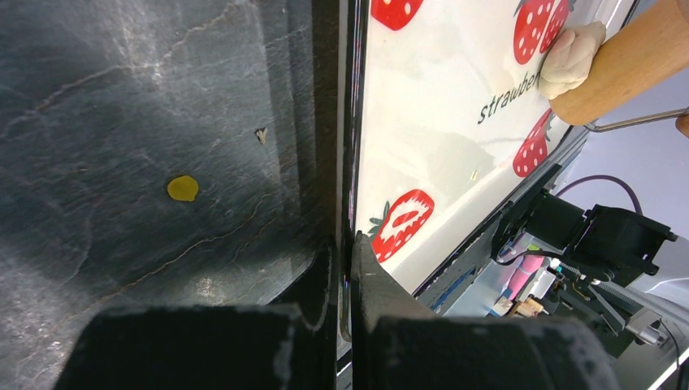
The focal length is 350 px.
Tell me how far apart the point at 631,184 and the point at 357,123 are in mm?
768

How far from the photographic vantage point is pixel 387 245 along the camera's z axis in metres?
0.196

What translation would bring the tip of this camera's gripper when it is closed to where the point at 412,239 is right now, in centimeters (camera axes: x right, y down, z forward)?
(4.1, 0.8, 7.0)

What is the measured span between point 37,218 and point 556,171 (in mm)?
583

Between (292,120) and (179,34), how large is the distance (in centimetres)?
3.8

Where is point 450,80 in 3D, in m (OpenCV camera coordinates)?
(0.044, -0.051, 0.153)

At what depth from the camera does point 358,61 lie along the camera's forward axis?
102mm

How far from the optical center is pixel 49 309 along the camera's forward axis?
0.254 feet

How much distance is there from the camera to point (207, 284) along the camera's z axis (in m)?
0.110

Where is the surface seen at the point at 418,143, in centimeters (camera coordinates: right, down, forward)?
(3.1, -2.5, 16.2)

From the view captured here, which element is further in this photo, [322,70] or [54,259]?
[322,70]

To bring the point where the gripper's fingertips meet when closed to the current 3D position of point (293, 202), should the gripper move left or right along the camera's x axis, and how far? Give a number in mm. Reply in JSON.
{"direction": "left", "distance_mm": 17}

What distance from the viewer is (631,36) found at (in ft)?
0.685

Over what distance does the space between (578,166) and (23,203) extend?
849 millimetres

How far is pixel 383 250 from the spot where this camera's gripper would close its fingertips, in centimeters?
5.2

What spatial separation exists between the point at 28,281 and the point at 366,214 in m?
0.114

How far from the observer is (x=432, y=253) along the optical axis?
0.901 ft

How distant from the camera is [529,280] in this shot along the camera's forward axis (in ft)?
3.246

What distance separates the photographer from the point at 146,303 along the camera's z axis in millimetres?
96

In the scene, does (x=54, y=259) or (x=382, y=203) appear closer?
(x=54, y=259)

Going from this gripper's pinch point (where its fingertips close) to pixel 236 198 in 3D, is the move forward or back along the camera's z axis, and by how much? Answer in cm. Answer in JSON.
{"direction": "back", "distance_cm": 4.8}

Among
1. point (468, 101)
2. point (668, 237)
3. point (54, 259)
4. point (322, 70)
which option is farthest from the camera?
point (668, 237)

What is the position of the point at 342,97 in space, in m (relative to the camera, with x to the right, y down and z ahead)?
(-0.002, -0.031, 0.109)

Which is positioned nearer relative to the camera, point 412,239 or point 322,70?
point 322,70

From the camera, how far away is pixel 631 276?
0.399 m

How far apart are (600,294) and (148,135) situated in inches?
61.24

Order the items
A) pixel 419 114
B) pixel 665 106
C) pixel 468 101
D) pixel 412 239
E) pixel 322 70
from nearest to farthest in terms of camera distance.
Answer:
1. pixel 322 70
2. pixel 419 114
3. pixel 468 101
4. pixel 412 239
5. pixel 665 106
